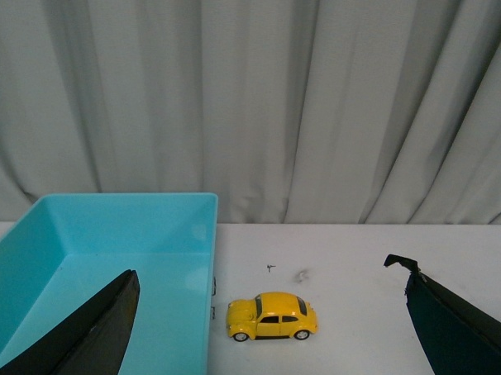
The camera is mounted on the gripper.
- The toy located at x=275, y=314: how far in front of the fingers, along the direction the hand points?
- about 176mm
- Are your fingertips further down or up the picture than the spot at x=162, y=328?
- up
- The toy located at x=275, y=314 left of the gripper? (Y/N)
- N
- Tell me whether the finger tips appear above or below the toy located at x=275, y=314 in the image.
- above
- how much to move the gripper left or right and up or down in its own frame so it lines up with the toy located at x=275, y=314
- right by 35mm, down by 219mm
